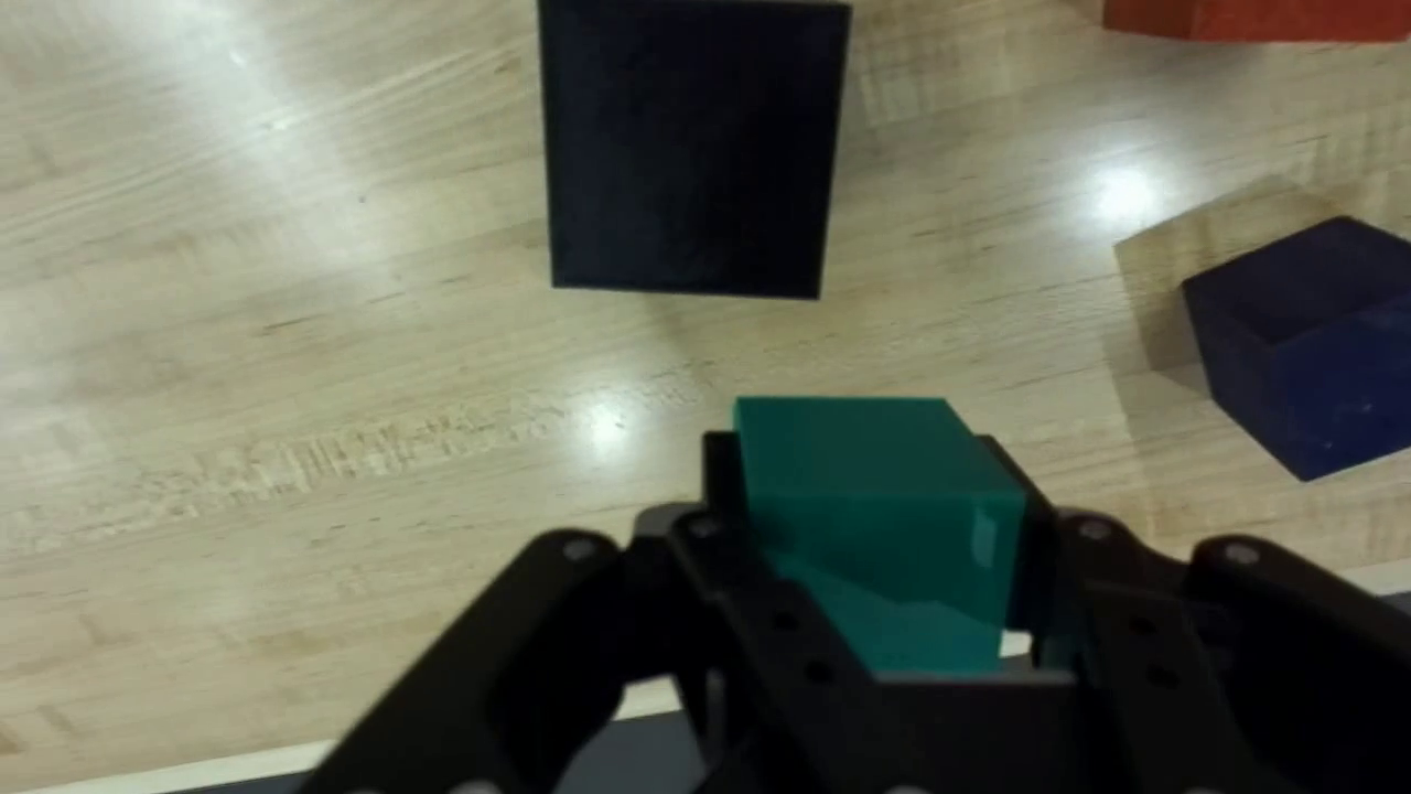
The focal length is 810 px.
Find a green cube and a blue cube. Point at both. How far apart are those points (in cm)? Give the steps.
Green cube: pixel (883, 528), depth ≈ 13.3 cm
Blue cube: pixel (1313, 342), depth ≈ 21.4 cm
Difference in the image plane ≈ 13.6 cm
Depth difference = 21.4 − 13.3 = 8.1 cm
Distance = √(difference in the image plane² + depth difference²) = √(13.6² + 8.1²) = 15.8 cm
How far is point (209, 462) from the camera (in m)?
0.317
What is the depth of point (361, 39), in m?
0.241
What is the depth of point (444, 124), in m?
0.252
